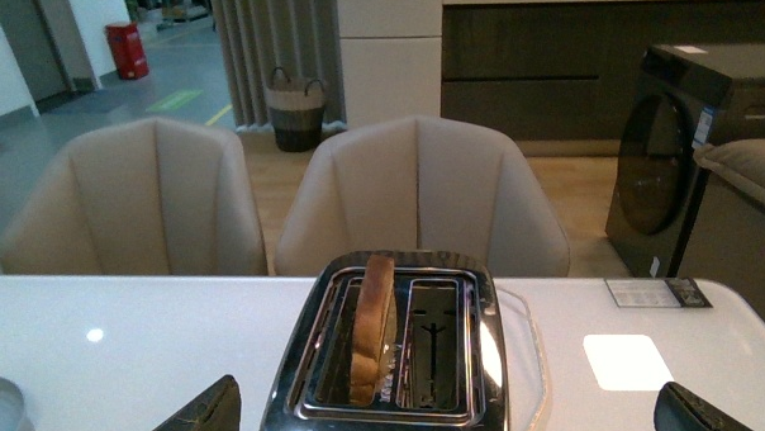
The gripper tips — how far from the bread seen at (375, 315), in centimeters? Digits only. 24.4
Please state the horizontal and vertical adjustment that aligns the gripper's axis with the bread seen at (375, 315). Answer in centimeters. left by 2.9, down by 12.0
